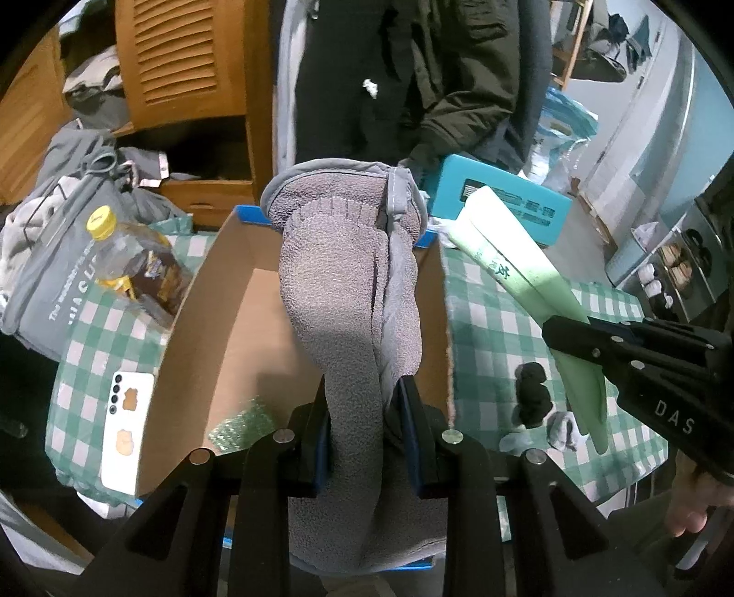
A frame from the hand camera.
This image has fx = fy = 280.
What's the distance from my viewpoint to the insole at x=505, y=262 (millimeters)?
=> Roughly 140 mm.
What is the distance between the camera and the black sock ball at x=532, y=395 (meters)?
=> The black sock ball at x=532, y=395 sits about 0.291 m away.
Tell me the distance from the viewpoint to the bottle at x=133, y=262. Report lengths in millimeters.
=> Depth: 188 mm.
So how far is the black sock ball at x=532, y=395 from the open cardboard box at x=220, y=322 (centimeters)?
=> They're about 37.5 cm apart.
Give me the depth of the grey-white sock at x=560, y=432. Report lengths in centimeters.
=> Approximately 27.3 cm.
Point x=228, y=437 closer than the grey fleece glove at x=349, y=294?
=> No
